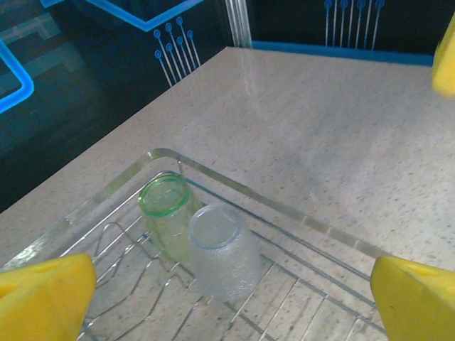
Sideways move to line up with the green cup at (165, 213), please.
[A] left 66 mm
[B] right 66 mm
[A]
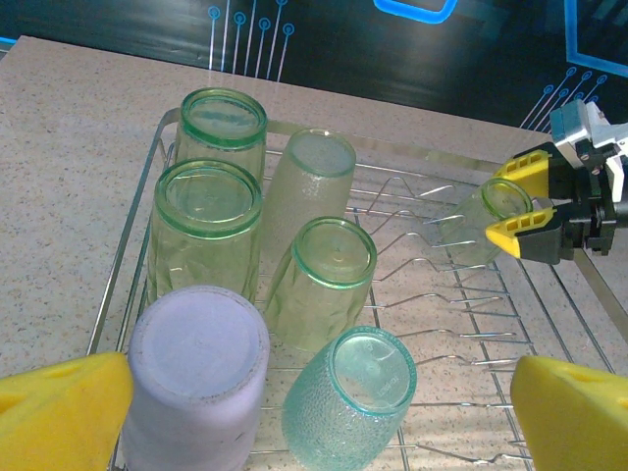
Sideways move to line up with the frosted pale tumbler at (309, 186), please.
Left 9 mm
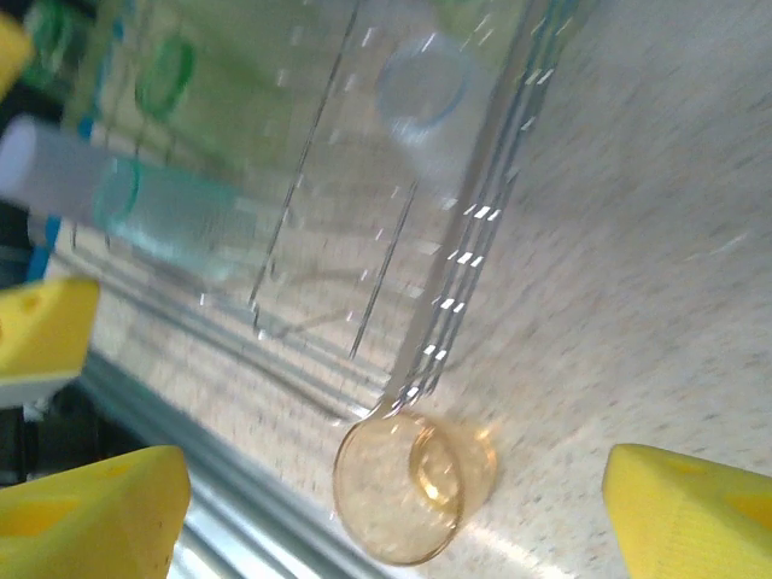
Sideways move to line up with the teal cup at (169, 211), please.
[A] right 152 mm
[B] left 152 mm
[B]
